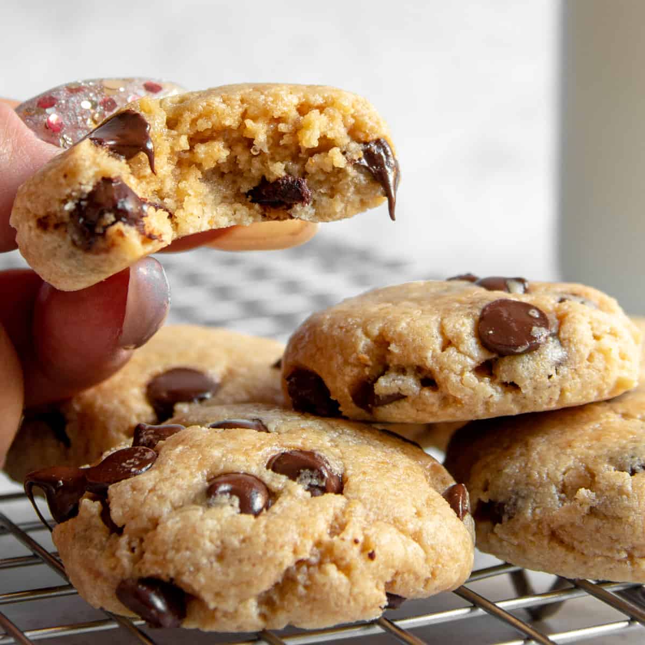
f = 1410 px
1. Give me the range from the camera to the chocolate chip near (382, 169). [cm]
around 19cm
